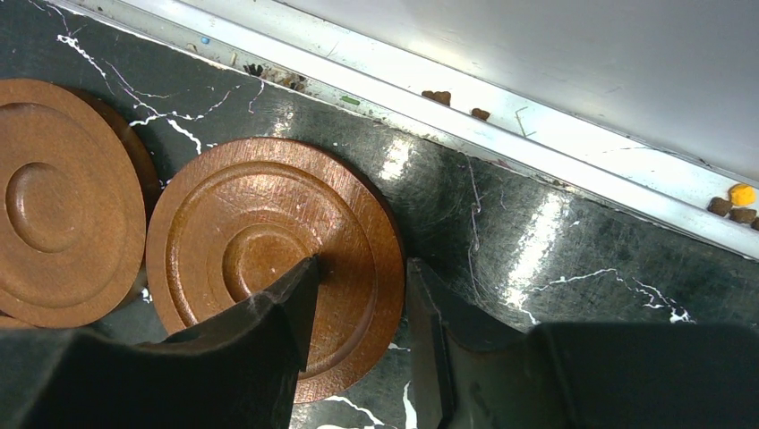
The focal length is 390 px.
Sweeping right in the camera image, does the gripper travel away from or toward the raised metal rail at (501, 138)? toward
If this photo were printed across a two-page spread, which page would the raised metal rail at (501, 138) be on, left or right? right
